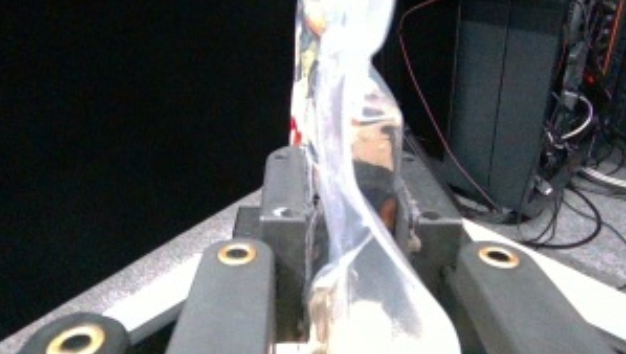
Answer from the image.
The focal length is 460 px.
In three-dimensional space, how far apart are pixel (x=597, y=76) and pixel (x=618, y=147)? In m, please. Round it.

0.3

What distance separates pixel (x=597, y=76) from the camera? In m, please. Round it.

1.5

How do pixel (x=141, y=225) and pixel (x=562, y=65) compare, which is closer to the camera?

pixel (x=141, y=225)

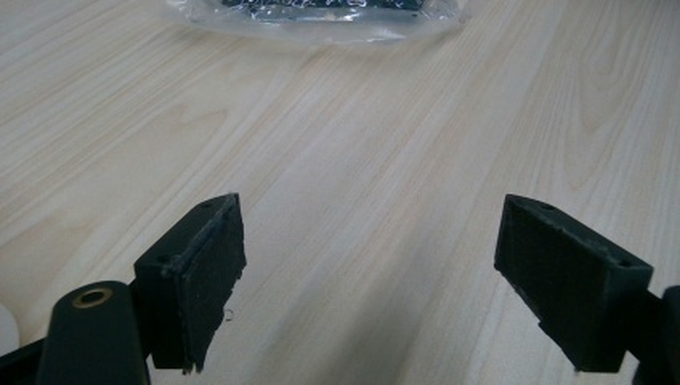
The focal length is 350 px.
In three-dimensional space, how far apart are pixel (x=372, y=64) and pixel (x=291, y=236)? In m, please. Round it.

0.1

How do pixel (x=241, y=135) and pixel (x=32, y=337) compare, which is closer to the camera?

pixel (x=32, y=337)

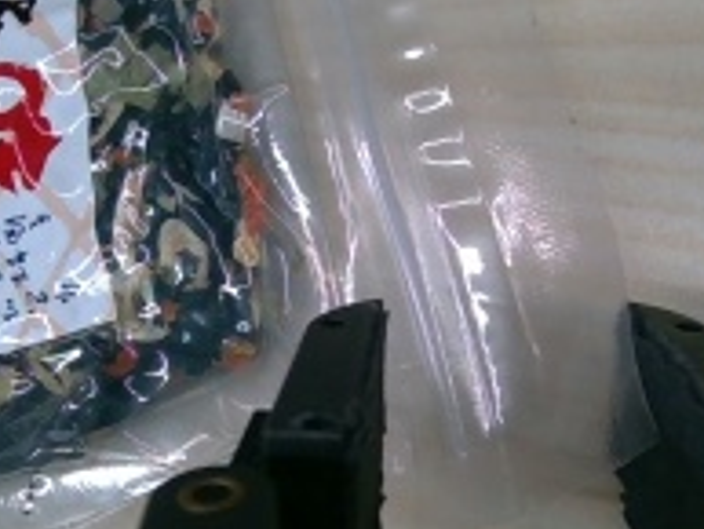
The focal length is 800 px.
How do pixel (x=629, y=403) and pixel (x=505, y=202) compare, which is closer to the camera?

pixel (x=629, y=403)

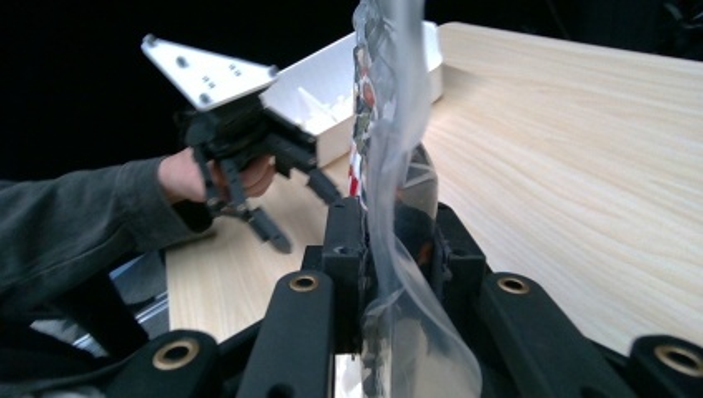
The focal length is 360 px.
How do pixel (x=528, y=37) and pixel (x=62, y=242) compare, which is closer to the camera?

pixel (x=62, y=242)

